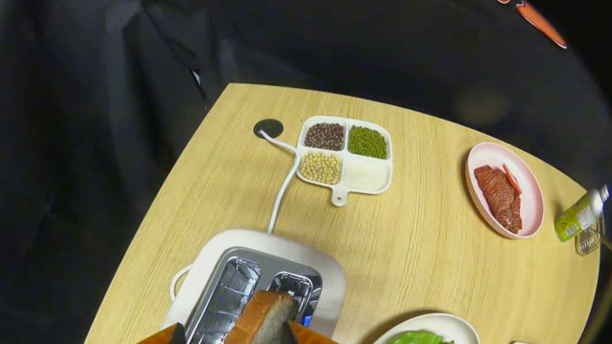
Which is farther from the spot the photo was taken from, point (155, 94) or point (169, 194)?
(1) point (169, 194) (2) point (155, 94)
2
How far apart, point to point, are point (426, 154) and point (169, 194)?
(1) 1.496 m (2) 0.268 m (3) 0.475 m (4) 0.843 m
3
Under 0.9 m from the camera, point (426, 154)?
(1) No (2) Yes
2
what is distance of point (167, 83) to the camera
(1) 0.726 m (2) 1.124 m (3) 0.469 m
1
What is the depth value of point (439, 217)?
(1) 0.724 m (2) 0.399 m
2
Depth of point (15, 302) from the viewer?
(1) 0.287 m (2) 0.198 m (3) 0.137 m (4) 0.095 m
1
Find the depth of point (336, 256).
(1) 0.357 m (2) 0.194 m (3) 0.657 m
1
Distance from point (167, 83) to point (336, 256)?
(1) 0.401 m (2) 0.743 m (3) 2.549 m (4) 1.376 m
2
